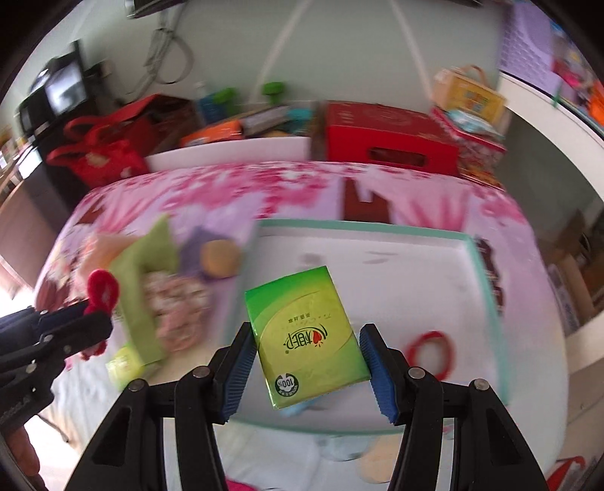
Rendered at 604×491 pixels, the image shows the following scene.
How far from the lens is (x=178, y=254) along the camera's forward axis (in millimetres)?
237

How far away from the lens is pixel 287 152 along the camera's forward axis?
430 mm

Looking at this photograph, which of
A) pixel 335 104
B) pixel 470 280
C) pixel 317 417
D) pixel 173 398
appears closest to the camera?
pixel 173 398

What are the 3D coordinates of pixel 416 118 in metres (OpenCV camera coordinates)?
(0.318, -0.424, 0.509)

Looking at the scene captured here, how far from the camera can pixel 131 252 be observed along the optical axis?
0.664 ft

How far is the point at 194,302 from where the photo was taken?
8.90 inches

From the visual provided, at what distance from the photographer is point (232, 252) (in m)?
0.27

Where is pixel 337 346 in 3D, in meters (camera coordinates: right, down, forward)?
(0.014, 0.036, 0.100)

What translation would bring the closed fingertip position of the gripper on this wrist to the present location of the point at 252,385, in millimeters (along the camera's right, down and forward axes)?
(-52, 79, 70)

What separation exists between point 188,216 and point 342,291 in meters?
0.27

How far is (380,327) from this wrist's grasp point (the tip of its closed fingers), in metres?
0.13

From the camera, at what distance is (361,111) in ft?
1.63

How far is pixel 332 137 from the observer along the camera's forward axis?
0.44 meters

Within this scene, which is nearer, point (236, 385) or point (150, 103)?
point (236, 385)

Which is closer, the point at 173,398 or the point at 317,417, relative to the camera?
the point at 173,398

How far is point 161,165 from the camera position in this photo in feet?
1.47

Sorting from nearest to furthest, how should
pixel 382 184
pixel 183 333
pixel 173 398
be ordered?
pixel 173 398, pixel 183 333, pixel 382 184

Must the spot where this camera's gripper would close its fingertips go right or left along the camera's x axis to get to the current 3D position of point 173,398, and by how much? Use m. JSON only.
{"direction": "left", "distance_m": 0.049}

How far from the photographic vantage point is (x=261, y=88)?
55.2 centimetres

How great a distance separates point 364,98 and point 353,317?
0.67 meters

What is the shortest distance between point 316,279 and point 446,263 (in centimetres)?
23.5

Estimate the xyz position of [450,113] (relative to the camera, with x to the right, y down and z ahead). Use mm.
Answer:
(398, -419, 443)

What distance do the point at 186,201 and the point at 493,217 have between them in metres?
0.56

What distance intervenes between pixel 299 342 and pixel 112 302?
12.5 centimetres

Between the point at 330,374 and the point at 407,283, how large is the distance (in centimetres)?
19.9

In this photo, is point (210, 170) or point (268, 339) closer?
point (268, 339)

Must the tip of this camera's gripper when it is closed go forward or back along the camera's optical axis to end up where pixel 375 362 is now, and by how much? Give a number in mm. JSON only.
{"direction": "back", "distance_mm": 40}
